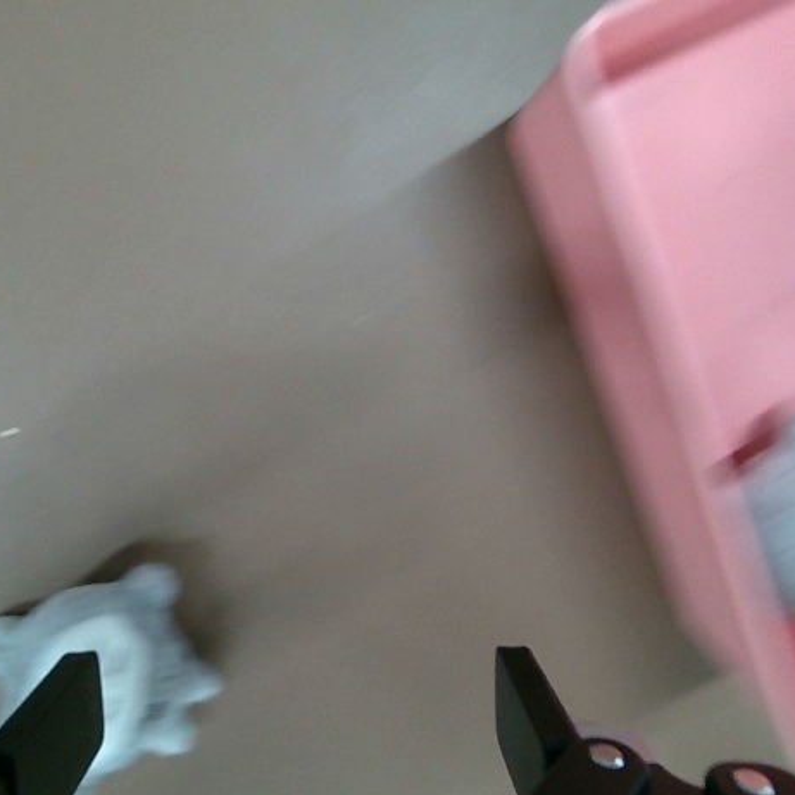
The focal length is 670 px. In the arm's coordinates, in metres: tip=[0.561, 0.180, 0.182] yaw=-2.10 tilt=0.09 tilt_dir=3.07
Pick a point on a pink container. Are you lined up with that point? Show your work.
Pink container: at (702, 154)
Where the gripper would land: (305, 465)
Gap right in the picture ≈ 0.198 m
Gap up in the picture ≈ 0.152 m
Picture right, in the arm's axes = (cos(yaw), sin(yaw)) = (cos(-2.10), sin(-2.10)) = (-0.505, -0.863)
Picture up, in the arm's axes = (-sin(yaw), cos(yaw)) = (0.863, -0.505)
Move = gap right × picture right + gap up × picture up = 0.198 × (-0.505, -0.863) + 0.152 × (0.863, -0.505) = (0.031, -0.248) m
New position = tip + move = (0.561, 0.180) + (0.031, -0.248) = (0.592, -0.068) m
Distance to move = √(0.031² + (-0.248)²) = 0.250 m
Lined up (within 0.02 m)? 0.250 ≥ 0.02, so no
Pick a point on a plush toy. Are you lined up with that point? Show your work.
Plush toy: at (154, 676)
Where the gripper would land: (305, 465)
Gap right in the picture ≈ -0.078 m
Gap up in the picture ≈ -0.102 m
Picture right, in the arm's axes = (cos(yaw), sin(yaw)) = (cos(-2.10), sin(-2.10)) = (-0.505, -0.863)
Picture up, in the arm's axes = (-sin(yaw), cos(yaw)) = (0.863, -0.505)
Move = gap right × picture right + gap up × picture up = -0.078 × (-0.505, -0.863) + (-0.102) × (0.863, -0.505) = (-0.049, 0.119) m
New position = tip + move = (0.561, 0.180) + (-0.049, 0.119) = (0.512, 0.299) m
Distance to move = √((-0.049)² + 0.119²) = 0.129 m
Lined up (within 0.02 m)? 0.129 ≥ 0.02, so no
